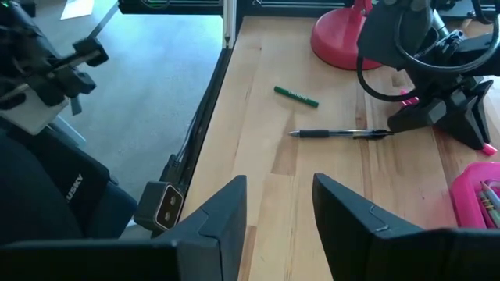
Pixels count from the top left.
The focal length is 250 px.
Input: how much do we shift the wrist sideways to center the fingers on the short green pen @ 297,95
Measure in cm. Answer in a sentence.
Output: The left/right displacement of the short green pen @ 297,95 relative to the tool tip is 5.4 cm right.
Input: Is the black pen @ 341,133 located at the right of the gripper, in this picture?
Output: Yes.
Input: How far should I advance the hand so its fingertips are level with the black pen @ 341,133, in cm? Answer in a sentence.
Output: Looking down the gripper's axis, the fingertips are behind the black pen @ 341,133 by 23.1 cm.
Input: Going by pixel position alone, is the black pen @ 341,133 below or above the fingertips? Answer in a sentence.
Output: The black pen @ 341,133 appears above the fingertips in the photo.
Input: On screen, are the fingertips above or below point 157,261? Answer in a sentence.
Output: The fingertips appear above point 157,261 in the photo.
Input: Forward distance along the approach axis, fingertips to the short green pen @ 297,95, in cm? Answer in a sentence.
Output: Looking down the gripper's axis, the fingertips are behind the short green pen @ 297,95 by 29.0 cm.
